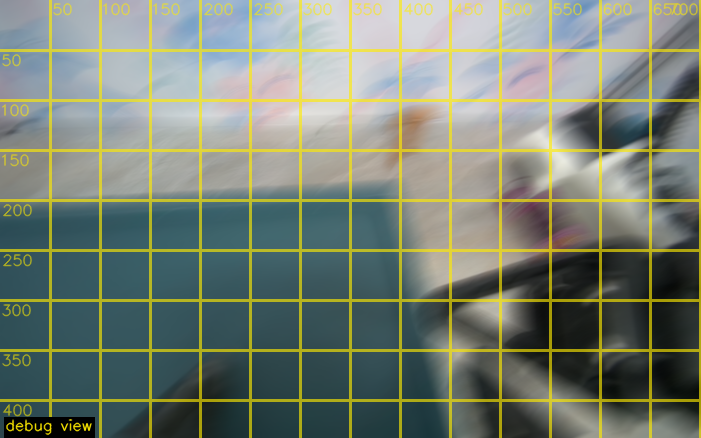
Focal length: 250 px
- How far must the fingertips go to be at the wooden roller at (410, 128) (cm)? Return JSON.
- {"estimate_cm": 44.7}
